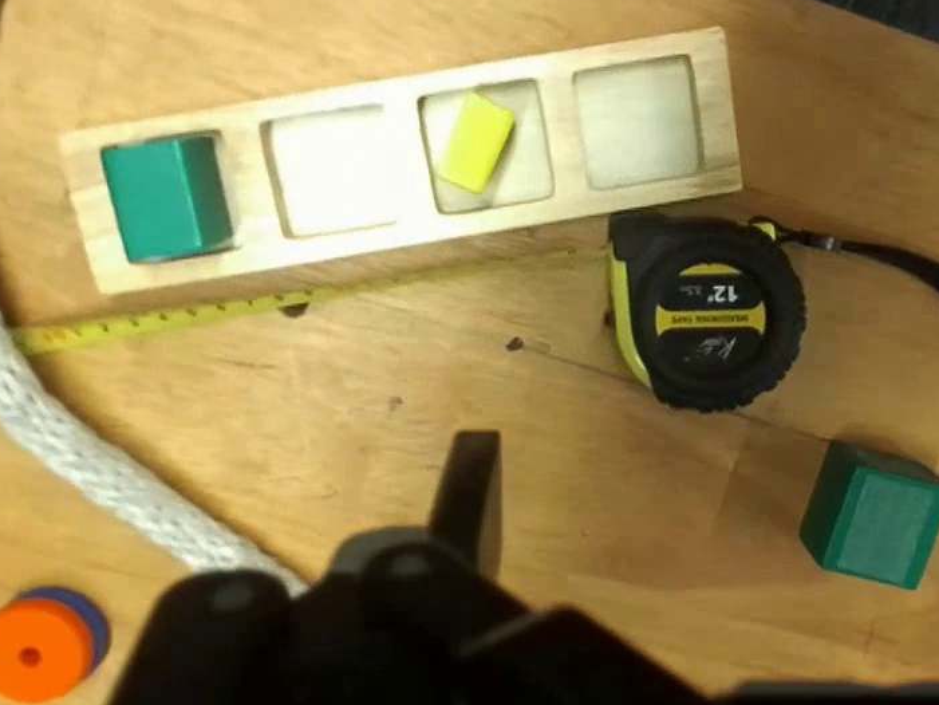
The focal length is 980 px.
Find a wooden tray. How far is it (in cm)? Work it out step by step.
Pixel: (391, 233)
Edge pixels: (76, 217), (732, 106)
Size in the image = √((732 - 76)² + (217 - 106)²) = 665 px
Actual size ≈ 21.1 cm
Distance = focal length × actual size / size in the image = 980 × 21.1 / 665 = 31.1 cm
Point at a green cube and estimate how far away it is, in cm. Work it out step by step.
Pixel: (878, 518)
Edge pixels: (811, 494), (936, 538)
Size in the image = √((936 - 811)² + (538 - 494)²) = 133 px
Actual size ≈ 4.3 cm
Distance = focal length × actual size / size in the image = 980 × 4.3 / 133 = 31.7 cm
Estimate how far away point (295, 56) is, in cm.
31.4
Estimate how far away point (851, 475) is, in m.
0.328
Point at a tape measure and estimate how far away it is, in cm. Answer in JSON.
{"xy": [709, 311], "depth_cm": 30.4}
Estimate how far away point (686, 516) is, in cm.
35.6
